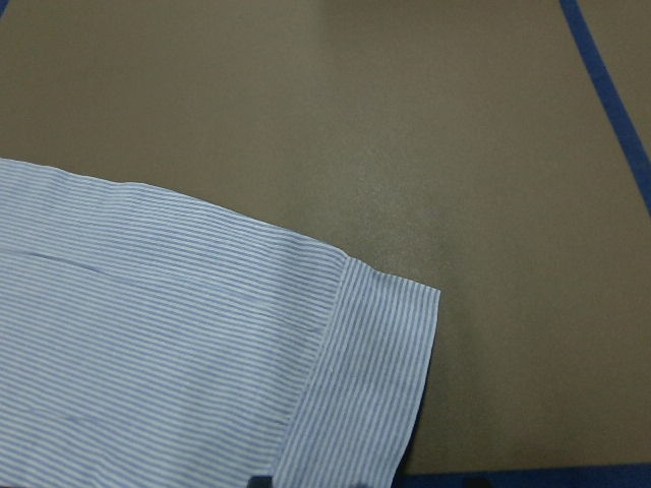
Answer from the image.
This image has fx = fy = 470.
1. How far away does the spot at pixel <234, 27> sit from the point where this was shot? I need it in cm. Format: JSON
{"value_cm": 31.4}
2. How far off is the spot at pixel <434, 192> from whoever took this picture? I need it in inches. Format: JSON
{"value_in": 9.2}
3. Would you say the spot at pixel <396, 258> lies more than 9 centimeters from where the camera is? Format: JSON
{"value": true}
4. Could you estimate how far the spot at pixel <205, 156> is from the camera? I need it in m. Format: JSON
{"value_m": 0.264}
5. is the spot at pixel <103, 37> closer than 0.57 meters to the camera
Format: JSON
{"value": true}
